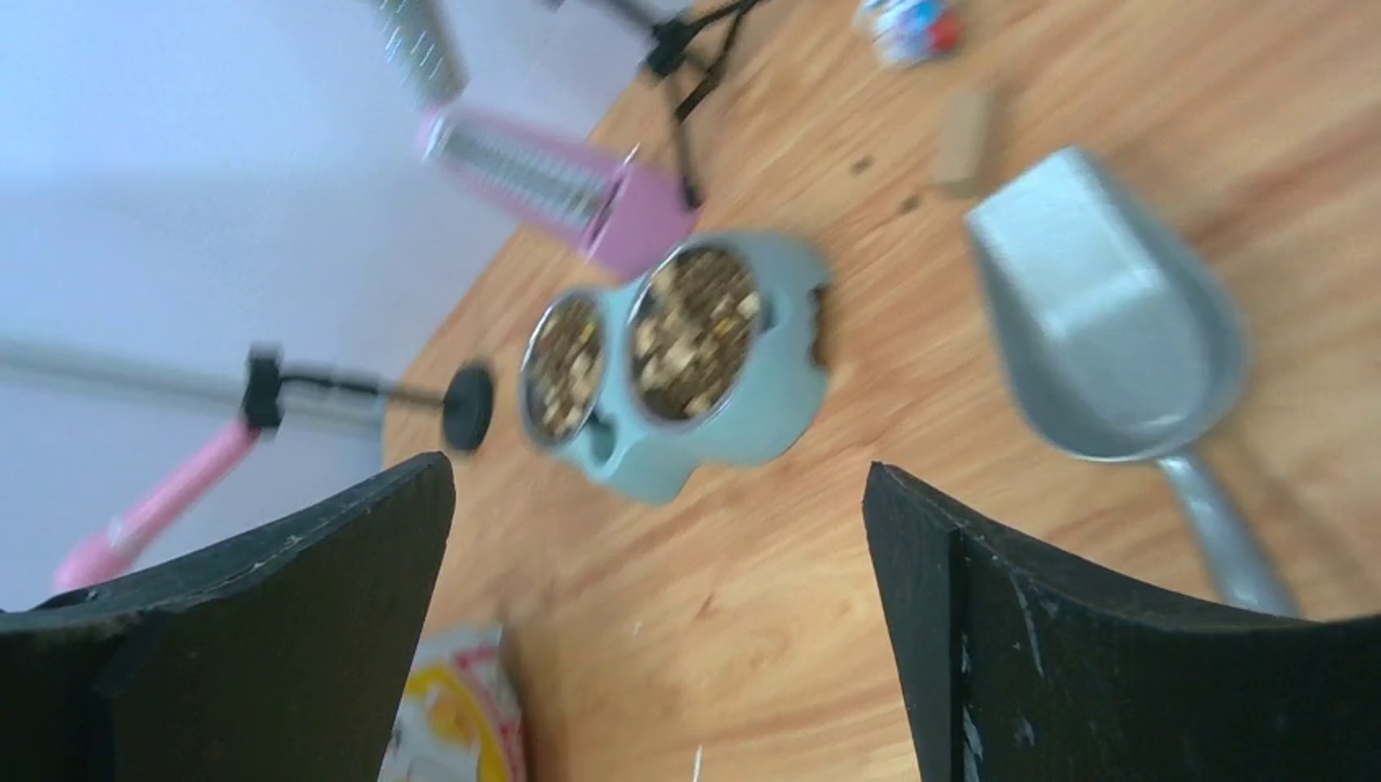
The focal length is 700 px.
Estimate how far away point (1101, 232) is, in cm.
29.0
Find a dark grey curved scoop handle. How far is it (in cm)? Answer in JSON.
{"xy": [1249, 585], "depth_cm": 22.1}
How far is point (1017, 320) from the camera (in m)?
0.31
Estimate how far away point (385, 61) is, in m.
0.62
